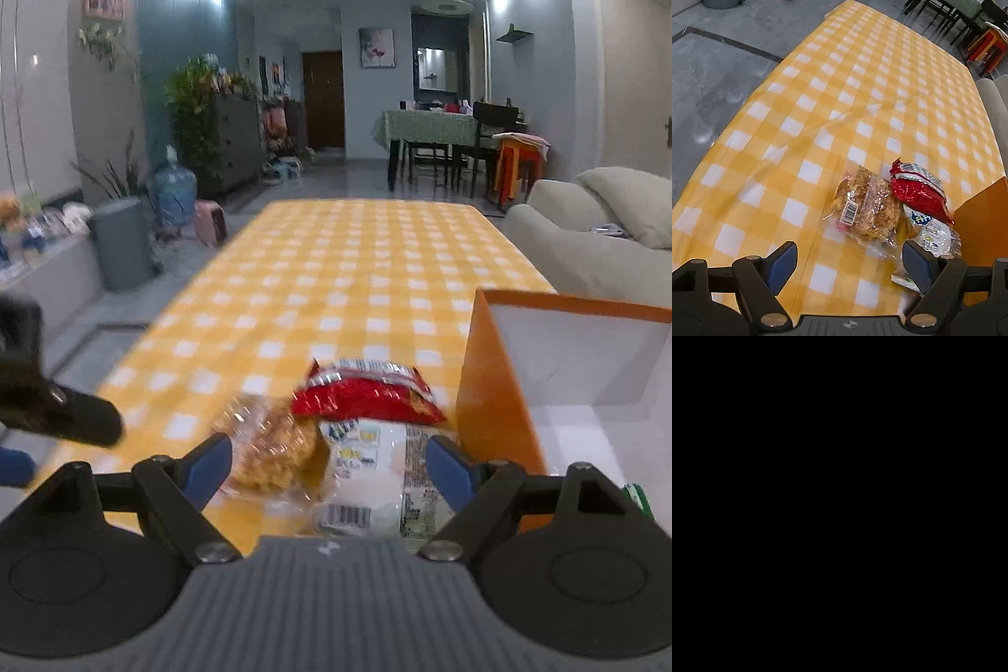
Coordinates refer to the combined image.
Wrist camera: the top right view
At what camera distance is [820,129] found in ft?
1.230

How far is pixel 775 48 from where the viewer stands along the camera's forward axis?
1181 millimetres

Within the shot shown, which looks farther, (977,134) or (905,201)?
(977,134)

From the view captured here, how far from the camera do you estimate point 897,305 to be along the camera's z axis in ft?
0.864

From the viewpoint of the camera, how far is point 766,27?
127.2 centimetres

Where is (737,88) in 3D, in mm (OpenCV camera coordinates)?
(-411, -321, 927)

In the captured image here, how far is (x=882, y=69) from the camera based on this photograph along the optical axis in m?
0.574

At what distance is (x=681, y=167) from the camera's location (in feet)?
2.180

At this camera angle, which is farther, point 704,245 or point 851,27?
point 851,27

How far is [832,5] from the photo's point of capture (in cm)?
189.4

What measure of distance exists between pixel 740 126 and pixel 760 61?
35.83 inches

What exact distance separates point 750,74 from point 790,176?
0.872 metres

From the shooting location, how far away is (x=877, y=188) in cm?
31.9

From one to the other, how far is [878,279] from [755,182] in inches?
7.26

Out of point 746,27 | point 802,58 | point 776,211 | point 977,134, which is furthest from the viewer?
point 746,27

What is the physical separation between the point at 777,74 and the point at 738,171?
0.213 m

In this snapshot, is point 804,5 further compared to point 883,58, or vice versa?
point 804,5

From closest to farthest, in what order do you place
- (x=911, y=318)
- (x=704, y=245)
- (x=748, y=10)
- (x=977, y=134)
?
(x=911, y=318) < (x=704, y=245) < (x=977, y=134) < (x=748, y=10)

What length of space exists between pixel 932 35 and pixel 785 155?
3096 millimetres

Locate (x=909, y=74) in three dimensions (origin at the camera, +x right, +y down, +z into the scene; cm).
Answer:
(17.9, -24.8, 62.0)

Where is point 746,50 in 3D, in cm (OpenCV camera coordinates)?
(-45.6, -57.5, 108.6)

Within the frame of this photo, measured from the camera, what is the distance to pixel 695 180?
259 mm

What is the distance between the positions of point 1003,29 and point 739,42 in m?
3.187
